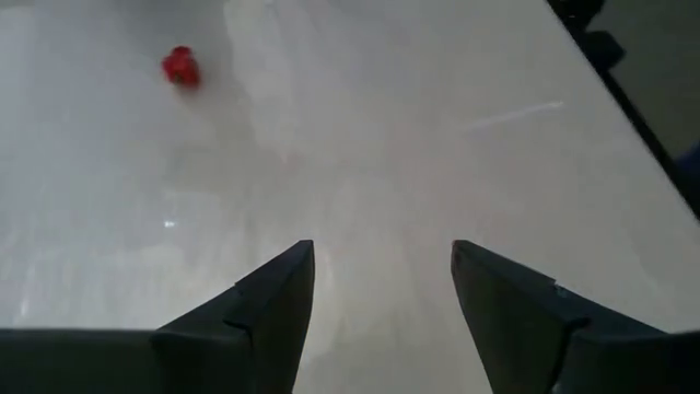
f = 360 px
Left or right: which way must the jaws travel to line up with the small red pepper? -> Left.
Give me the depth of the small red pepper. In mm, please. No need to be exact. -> 264mm.
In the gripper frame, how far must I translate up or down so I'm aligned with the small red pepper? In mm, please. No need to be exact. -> 59mm up.
